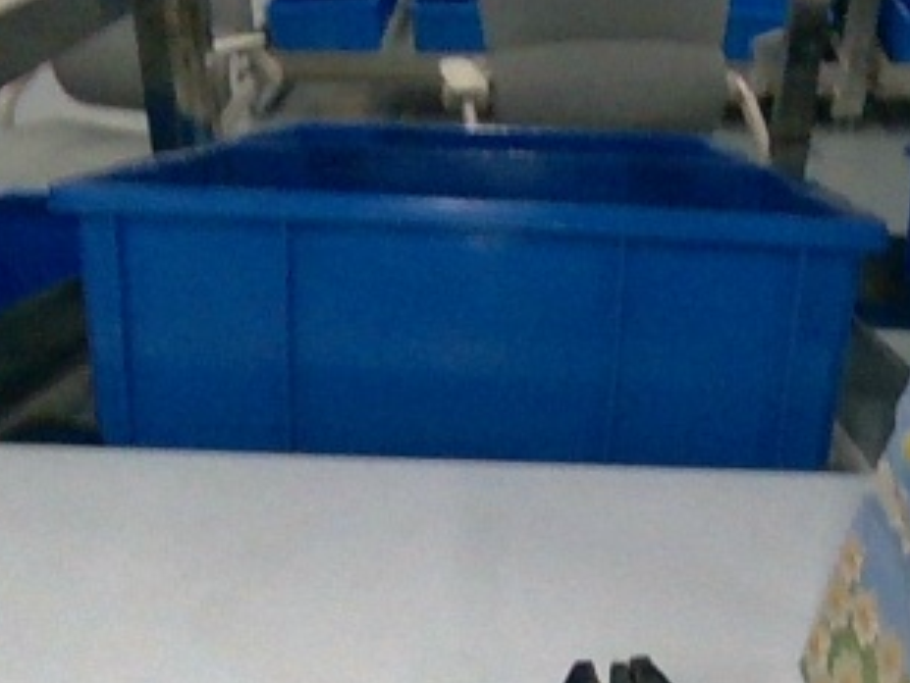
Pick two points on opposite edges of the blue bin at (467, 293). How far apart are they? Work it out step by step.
True span: about 43.6 cm
Opposite edges: (86, 279), (851, 308)
Span in the image = sqrt((851 - 86)^2 + (308 - 279)^2) = 766 px
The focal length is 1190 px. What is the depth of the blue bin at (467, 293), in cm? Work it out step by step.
Depth = focal length * true span / span in the image = 1190 * 43.6 / 766 = 67.7 cm
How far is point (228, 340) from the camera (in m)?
0.694
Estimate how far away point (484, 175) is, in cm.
102.3
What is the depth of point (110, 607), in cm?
53.2
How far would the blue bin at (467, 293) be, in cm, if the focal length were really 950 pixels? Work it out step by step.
Depth = focal length * true span / span in the image = 950 * 43.6 / 766 = 54.1 cm
